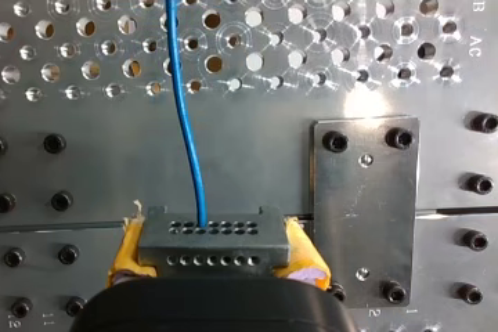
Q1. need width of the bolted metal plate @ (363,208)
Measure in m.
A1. about 0.052 m

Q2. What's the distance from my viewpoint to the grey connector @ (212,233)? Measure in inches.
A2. about 4.6 in

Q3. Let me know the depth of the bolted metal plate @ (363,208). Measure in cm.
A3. about 21.1 cm

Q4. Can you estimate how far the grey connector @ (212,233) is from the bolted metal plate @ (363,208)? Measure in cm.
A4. about 12.2 cm

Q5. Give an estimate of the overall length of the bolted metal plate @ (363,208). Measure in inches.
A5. about 3.9 in

